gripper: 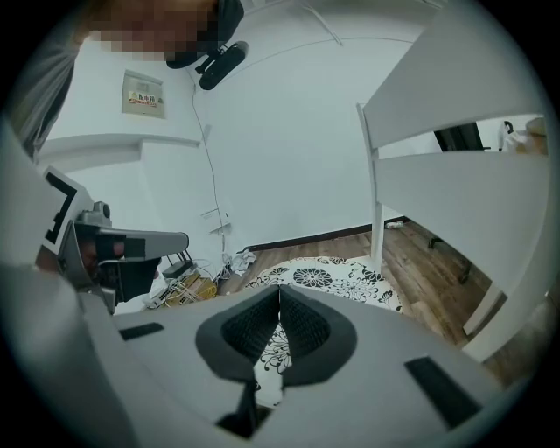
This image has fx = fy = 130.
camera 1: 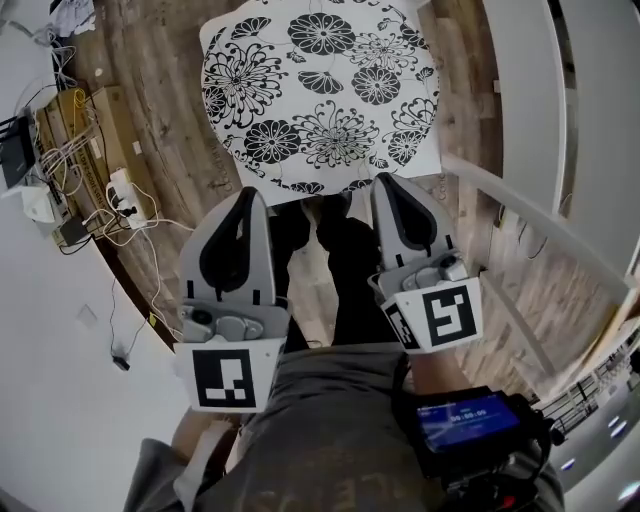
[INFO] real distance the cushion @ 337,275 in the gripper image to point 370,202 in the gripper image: 1115 millimeters
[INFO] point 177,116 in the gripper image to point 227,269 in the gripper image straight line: 1585 millimeters
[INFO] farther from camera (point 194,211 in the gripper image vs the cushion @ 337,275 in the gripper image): point 194,211 in the gripper image
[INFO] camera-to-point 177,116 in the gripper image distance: 856 millimeters
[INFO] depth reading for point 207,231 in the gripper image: 1167 millimeters
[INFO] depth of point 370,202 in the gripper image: 1103 millimeters
